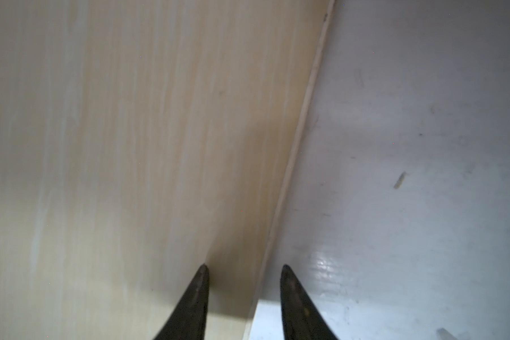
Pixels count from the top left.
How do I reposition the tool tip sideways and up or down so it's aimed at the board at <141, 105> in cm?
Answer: 4.6 to the left, then 7.2 up
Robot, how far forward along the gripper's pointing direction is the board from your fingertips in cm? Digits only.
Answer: 2.6
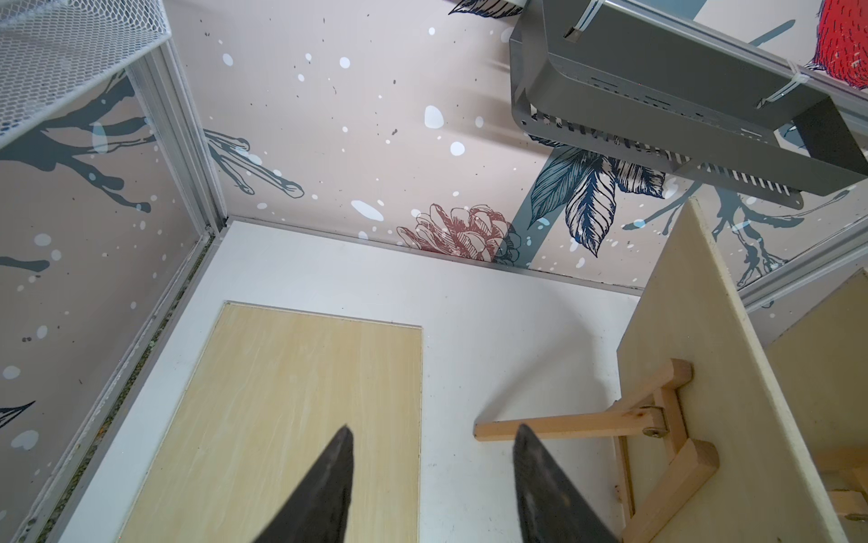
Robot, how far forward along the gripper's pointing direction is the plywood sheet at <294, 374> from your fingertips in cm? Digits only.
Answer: 24.6
